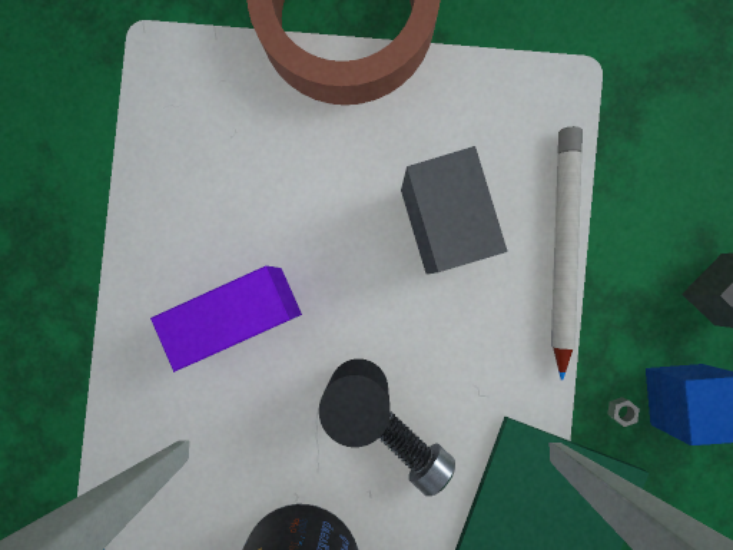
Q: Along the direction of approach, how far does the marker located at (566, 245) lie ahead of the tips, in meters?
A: Approximately 0.106 m.
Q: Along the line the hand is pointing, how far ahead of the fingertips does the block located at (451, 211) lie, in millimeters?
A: Approximately 69 mm.
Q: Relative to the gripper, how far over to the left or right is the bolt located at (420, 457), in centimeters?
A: Right: 2.7 cm.
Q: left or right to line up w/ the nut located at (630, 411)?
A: Right.
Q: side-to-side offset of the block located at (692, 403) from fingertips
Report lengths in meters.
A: Right: 0.158 m.
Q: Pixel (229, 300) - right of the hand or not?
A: No.
